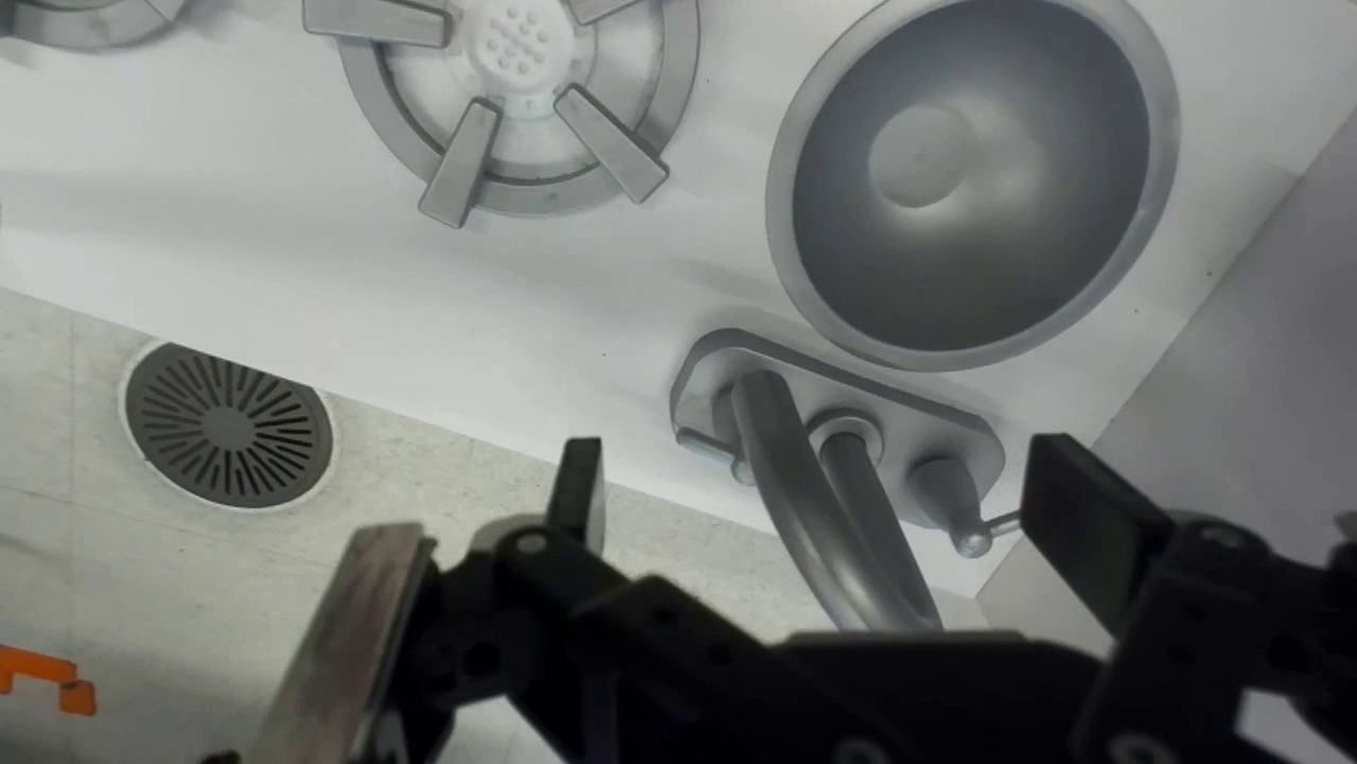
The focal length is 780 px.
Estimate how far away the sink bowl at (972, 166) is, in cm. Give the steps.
True size ≈ 16.1 cm
Edge pixels: (768, 185), (1170, 185)
Size in the image = 1170 - 768 = 402 px
Distance = focal length · true size / size in the image = 780 · 16.1 / 402 = 31.2 cm
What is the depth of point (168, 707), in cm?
119.4
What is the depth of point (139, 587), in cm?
108.6
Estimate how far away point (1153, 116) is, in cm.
30.1
